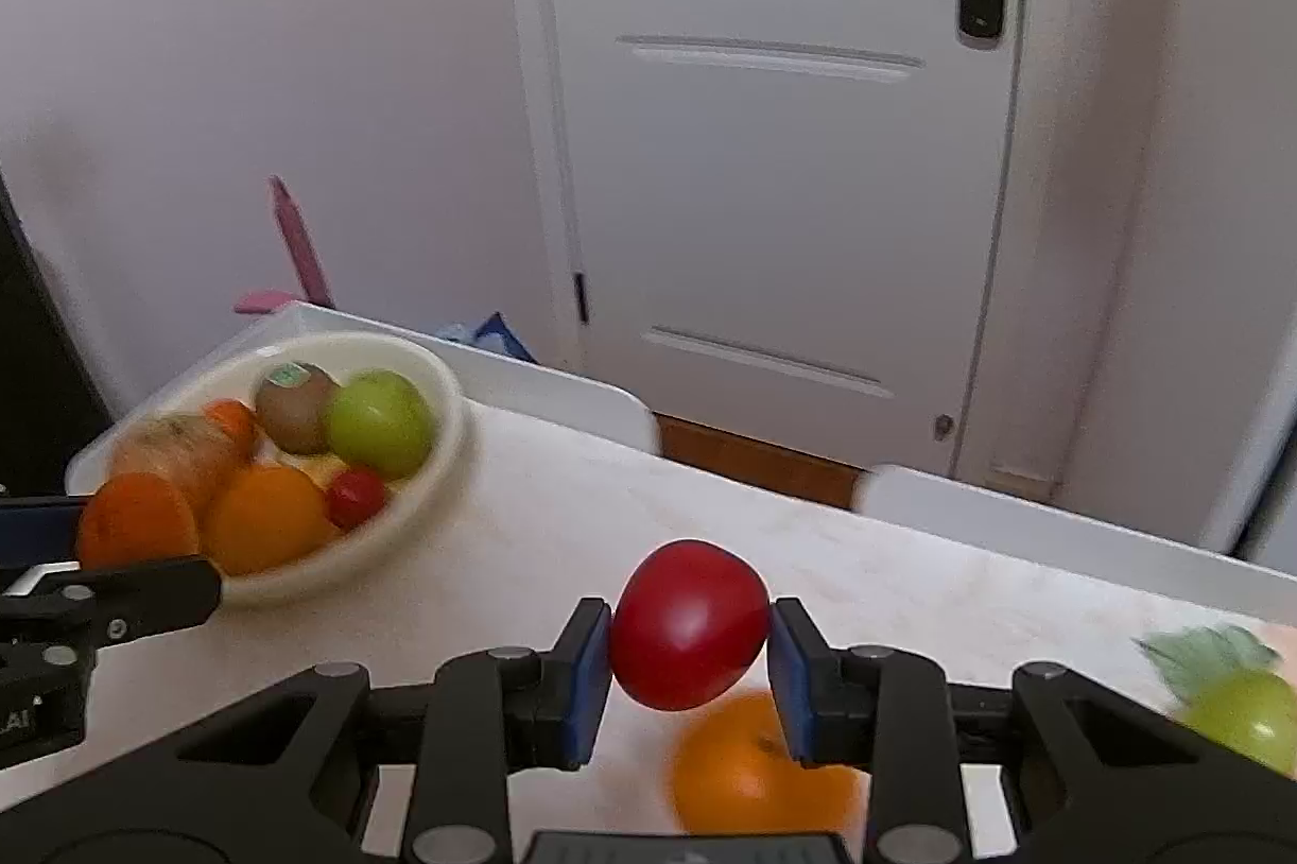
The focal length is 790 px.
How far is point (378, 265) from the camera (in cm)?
112.0
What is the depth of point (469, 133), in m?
1.21
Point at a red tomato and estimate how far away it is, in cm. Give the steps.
Position in the image: (687, 632)
Endpoints: (648, 706), (726, 552)
Span in the image = sqrt((726 - 648)^2 + (706 - 552)^2) = 173 px
Actual span: about 3.0 cm
Depth = focal length * actual span / span in the image = 790 * 3.0 / 173 = 13.7 cm
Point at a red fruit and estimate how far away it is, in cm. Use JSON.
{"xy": [357, 493], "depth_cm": 33.8}
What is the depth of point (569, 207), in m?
1.43
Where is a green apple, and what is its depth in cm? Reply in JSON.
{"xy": [381, 426], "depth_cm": 35.3}
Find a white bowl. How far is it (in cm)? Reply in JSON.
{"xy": [345, 353], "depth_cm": 43.4}
